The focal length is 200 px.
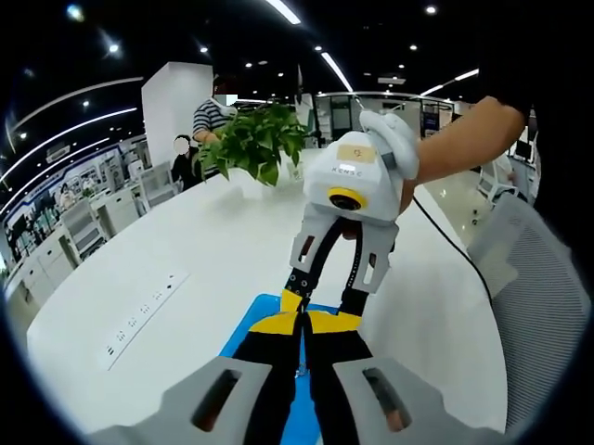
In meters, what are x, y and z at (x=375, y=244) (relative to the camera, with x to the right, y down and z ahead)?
(0.064, 0.018, 0.160)

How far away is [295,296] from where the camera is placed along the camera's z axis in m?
0.17

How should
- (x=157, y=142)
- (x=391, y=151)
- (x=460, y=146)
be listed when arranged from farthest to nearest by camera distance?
(x=157, y=142)
(x=460, y=146)
(x=391, y=151)

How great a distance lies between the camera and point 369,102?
507.6 cm

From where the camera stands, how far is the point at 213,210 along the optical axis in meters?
0.64

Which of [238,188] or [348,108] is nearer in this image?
[238,188]

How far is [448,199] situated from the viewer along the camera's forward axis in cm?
242.4

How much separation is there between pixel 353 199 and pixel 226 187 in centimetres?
87.1

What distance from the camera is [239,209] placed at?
626 mm

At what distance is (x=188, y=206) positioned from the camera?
0.73m

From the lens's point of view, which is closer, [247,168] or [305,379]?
[305,379]

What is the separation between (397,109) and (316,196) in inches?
260.91

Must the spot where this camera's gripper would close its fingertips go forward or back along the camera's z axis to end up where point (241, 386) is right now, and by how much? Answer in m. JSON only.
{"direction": "back", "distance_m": 0.074}

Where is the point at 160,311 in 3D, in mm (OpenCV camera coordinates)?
(-256, 160, 261)

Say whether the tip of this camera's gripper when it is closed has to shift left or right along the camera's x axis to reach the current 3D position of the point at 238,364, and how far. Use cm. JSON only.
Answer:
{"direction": "left", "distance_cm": 2.5}

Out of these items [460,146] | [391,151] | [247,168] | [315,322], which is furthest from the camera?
[247,168]

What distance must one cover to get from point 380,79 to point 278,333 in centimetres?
627.0

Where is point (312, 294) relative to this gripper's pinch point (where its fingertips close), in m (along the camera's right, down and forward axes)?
(0.014, 0.053, 0.178)

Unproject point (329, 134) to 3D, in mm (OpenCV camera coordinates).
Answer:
(892, -2824, 5780)

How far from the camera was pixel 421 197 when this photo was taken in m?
0.57

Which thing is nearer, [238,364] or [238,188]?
[238,364]

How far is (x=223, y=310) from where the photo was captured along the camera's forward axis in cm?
27.3

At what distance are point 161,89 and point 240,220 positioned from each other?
132.79 inches

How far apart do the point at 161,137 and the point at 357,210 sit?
3.56 meters

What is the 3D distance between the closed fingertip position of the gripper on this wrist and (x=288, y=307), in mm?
61

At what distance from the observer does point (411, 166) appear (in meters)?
0.11

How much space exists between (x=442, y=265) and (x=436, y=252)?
0.130 ft
